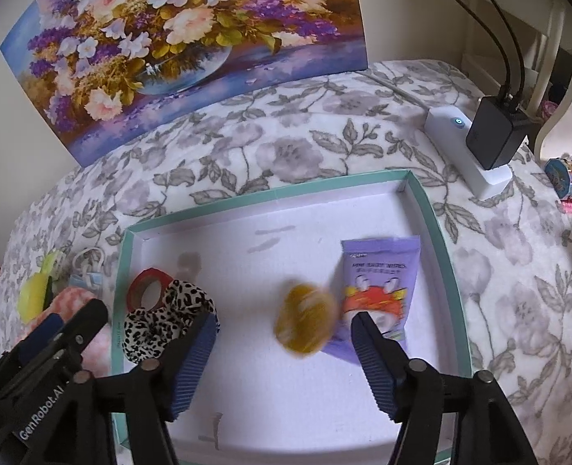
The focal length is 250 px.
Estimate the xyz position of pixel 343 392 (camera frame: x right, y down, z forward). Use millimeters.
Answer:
(43, 117, 155)

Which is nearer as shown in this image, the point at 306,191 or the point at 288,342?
the point at 288,342

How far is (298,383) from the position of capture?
0.541 ft

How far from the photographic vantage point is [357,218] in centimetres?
21.7

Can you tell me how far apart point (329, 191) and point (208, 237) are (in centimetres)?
12.3

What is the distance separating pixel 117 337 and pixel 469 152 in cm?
39.5

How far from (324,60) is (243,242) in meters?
0.305

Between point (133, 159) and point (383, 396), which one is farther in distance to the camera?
point (133, 159)

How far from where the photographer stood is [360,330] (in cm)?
9.9

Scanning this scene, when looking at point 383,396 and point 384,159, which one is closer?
point 383,396

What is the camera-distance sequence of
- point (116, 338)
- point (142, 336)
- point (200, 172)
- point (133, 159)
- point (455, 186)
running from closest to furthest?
point (142, 336)
point (116, 338)
point (455, 186)
point (200, 172)
point (133, 159)

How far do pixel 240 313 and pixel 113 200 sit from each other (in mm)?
278

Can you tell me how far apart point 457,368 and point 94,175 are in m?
0.590

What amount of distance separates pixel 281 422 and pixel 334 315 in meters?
0.095

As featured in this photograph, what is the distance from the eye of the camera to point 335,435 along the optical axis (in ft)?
0.458

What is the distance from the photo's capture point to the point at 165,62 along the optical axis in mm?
290

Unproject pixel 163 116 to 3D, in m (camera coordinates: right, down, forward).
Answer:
(-0.210, -0.205, 0.365)

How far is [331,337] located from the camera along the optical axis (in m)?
0.170

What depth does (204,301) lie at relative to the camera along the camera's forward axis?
0.178m

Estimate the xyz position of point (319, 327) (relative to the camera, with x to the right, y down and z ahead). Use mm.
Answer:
(24, 66, 167)

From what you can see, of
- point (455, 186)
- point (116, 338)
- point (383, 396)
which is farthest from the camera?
point (455, 186)

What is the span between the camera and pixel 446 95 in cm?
27.9

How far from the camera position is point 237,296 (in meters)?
0.207
